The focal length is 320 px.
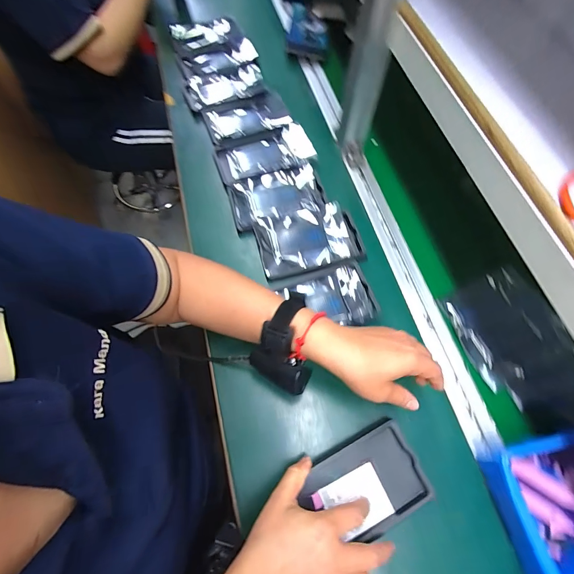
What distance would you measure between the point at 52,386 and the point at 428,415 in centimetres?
41.7

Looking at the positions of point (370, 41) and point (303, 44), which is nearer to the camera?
point (370, 41)

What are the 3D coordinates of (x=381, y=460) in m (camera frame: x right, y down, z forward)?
(0.110, 0.204, 0.373)

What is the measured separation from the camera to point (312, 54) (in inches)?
26.42

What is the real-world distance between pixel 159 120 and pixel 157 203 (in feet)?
1.667

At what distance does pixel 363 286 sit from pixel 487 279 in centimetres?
19.6

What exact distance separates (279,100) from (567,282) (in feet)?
1.821

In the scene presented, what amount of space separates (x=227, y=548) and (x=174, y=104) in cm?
70.7

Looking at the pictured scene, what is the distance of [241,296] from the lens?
345mm

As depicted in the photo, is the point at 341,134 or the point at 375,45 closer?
the point at 375,45

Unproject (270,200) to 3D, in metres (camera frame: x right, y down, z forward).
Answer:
(-0.027, -0.146, 0.538)

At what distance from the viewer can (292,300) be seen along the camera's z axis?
346 millimetres

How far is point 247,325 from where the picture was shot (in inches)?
13.46

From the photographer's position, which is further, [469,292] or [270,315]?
[469,292]

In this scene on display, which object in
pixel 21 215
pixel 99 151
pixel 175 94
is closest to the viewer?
pixel 21 215

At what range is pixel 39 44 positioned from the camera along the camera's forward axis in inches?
24.88

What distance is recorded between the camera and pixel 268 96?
60.9cm

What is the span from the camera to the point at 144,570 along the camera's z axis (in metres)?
0.227

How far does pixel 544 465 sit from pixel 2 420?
0.514 m

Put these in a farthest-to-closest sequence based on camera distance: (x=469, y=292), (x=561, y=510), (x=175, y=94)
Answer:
(x=175, y=94), (x=469, y=292), (x=561, y=510)

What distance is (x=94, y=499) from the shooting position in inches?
8.11

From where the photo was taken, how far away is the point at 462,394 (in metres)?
0.428

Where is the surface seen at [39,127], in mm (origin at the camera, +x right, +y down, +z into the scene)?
(-639, -413, 822)
